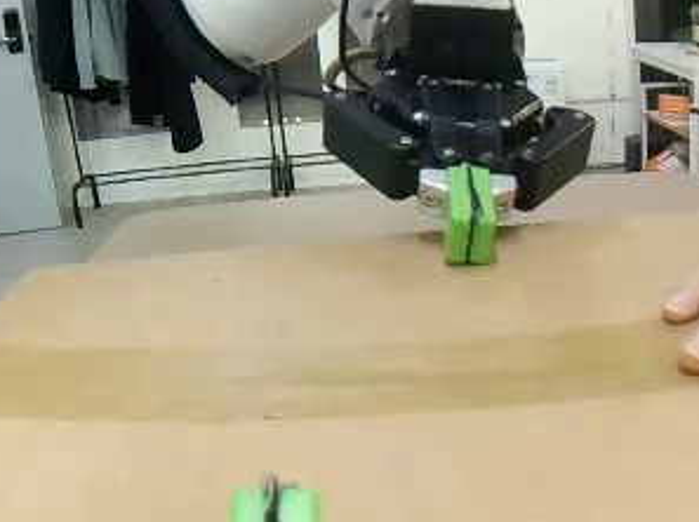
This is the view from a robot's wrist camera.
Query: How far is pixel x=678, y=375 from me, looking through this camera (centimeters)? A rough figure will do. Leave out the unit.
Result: 23
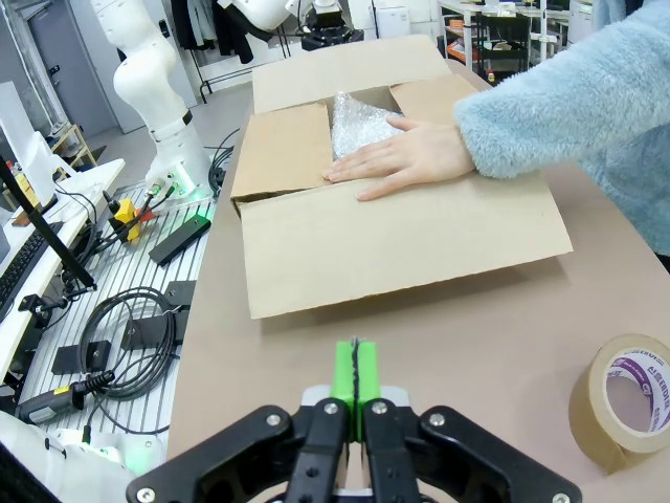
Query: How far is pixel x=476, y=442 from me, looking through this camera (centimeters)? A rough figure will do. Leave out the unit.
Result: 8
